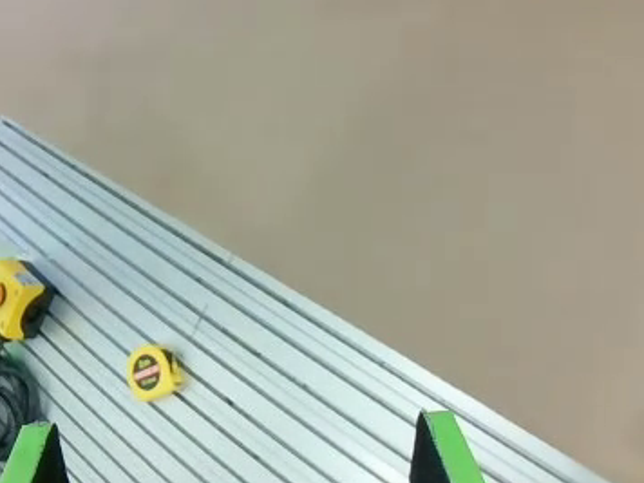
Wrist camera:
Prompt: What distance separates the surface at (458, 319) from the camera?
Response: 43.0 cm

Prompt: Find the distance between the surface at (165, 440) and the camera.
Response: 68.7 cm

Prompt: How far is the surface at (165, 440) away from the surface at (402, 225)?
Response: 39.8 cm

Prompt: From where this photo was taken, how far away is the surface at (641, 169)?
Response: 38.7 cm

Prompt: the depth at the surface at (183, 183)?
Response: 54.0 cm

Prompt: From where this photo was taken, how far away is the surface at (402, 225)?
Response: 45.4 cm

